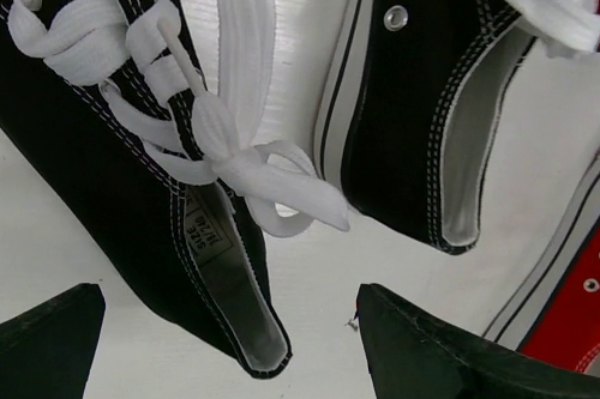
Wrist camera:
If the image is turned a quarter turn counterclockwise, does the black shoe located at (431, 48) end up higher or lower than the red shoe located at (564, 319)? lower
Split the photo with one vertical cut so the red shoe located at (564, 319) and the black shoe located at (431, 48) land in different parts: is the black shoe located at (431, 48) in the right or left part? left
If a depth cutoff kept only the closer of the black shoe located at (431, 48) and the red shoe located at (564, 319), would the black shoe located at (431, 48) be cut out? no
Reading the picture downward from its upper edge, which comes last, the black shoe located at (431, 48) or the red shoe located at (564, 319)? the red shoe
